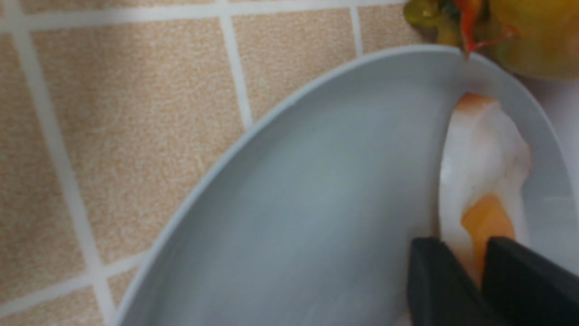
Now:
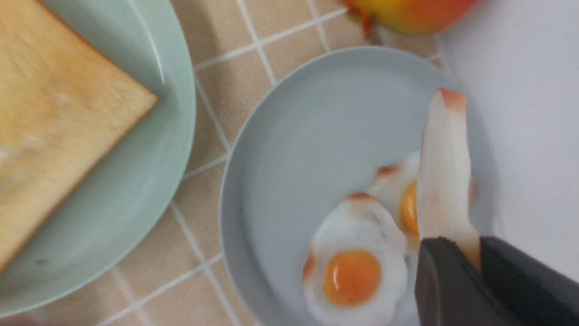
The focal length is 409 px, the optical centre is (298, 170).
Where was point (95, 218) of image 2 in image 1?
out of view
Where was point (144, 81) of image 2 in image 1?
out of view
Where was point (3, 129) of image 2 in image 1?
out of view
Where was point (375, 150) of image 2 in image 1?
hidden
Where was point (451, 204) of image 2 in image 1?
moved
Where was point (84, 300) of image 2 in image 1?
out of view
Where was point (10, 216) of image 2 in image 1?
out of view
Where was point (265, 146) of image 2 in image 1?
[215, 251]
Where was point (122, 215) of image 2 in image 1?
out of view
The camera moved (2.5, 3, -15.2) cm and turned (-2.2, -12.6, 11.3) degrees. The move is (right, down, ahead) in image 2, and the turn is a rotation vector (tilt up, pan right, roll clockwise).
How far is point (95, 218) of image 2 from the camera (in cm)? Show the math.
Same point in image 1: out of view, so can't triangulate
Estimated depth ≈ 20.9 cm
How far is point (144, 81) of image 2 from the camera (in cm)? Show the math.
Same point in image 1: out of view, so can't triangulate
Estimated depth ≈ 21.5 cm
